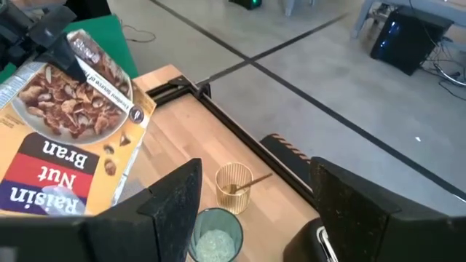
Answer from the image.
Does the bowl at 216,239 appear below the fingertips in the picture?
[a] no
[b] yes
b
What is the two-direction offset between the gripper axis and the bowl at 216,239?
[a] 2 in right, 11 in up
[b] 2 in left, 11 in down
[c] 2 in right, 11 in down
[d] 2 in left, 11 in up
b
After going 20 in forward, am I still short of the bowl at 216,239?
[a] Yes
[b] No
b
